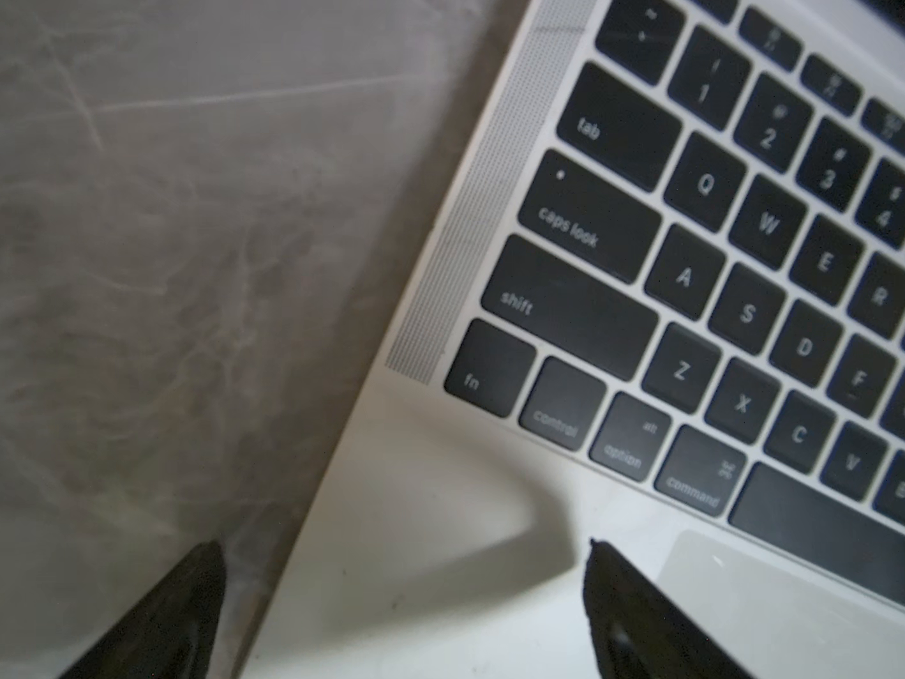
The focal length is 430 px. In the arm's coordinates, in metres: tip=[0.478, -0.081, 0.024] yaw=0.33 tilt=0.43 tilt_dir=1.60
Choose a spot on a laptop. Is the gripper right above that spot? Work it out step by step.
Laptop: at (694, 359)
Going straight down, the gripper lands at: (396, 552)
Error right in the picture ≈ 0.069 m
Error up in the picture ≈ 0.043 m
Picture right, in the arm's axes = (cos(yaw), sin(yaw)) = (cos(0.33), sin(0.33)) = (0.946, 0.324)
Picture up, in the arm's axes = (-sin(yaw), cos(yaw)) = (-0.324, 0.946)
Move = error right × picture right + error up × picture up = 0.069 × (0.946, 0.324) + 0.043 × (-0.324, 0.946) = (0.051, 0.063) m
Target = tip + move = (0.478, -0.081) + (0.051, 0.063) = (0.529, -0.018) m
Length of the move = √(0.051² + 0.063²) = 0.081 m
Lined up (within 0.02 m)? 0.081 ≥ 0.02, so no
